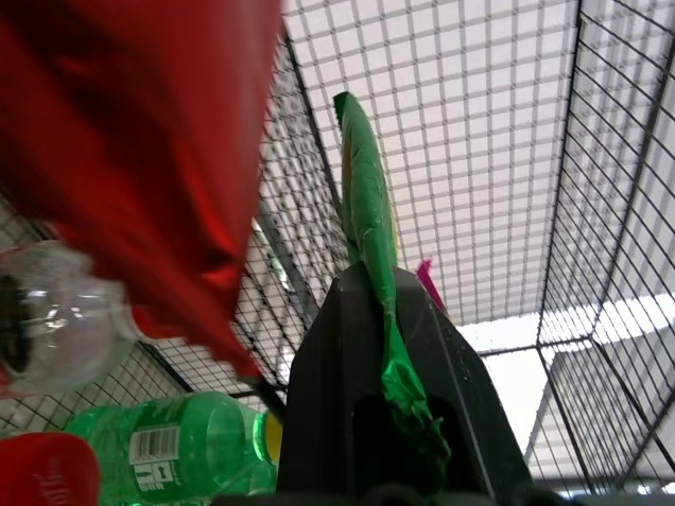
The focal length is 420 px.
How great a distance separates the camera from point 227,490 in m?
0.229

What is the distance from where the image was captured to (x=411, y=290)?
76 mm

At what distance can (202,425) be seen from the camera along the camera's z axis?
0.229 metres

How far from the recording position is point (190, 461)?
0.223m

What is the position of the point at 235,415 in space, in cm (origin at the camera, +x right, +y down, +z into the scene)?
(-5.9, 9.3, 23.9)

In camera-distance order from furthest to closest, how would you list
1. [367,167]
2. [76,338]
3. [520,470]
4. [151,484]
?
1. [151,484]
2. [76,338]
3. [367,167]
4. [520,470]

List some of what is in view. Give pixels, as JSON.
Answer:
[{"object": "foil", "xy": [369, 242]}]

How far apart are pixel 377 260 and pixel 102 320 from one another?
0.419 feet

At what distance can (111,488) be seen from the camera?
234mm

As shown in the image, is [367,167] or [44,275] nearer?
[367,167]

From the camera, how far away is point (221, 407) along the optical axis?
0.786 ft

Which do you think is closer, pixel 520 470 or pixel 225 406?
pixel 520 470

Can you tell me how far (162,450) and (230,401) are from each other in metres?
0.043

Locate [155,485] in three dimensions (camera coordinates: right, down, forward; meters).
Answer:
(-0.099, 0.127, 0.224)

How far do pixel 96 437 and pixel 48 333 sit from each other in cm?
12.5

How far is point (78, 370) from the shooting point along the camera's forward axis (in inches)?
6.48

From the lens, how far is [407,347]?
0.219ft
